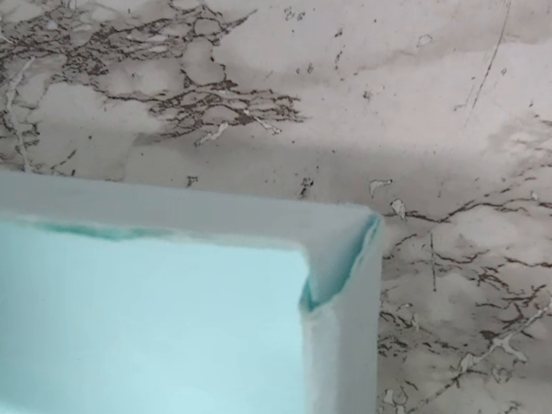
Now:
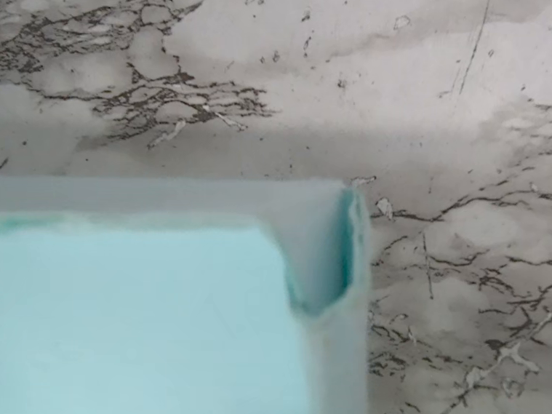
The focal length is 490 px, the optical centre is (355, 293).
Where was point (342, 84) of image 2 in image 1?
[367, 95]
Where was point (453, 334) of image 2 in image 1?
[452, 323]
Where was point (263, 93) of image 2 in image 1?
[297, 101]
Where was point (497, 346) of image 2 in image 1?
[490, 337]
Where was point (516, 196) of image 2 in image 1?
[517, 203]
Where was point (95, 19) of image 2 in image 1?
[154, 29]
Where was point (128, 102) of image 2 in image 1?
[179, 104]
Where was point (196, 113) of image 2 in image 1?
[237, 116]
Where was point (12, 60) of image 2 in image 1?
[82, 63]
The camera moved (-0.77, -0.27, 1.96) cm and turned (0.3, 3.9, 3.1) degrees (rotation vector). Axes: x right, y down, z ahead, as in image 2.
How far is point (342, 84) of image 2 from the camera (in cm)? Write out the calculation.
In image 1: (367, 95)
Lens distortion: small, but non-square pixels can throw off triangulation
Depth by eye ≈ 17.2 cm
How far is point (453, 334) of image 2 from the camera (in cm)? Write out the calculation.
In image 1: (452, 323)
Lens distortion: small
With the camera's turn undone = (452, 323) rotated by (-0.3, -3.9, -3.1) degrees = (419, 321)
Parallax in x = 419 - 453 = -34 px
Pixels from centre = 419 - 355 = 64 px
Depth = (focal length · move right - pixels from centre · move ahead) / parallax = (490 · (-0.77) - 64 · 1.96) / (-34) = (-377.3 - 125.44) / (-34) = -502.74 / (-34) = 14.8 cm
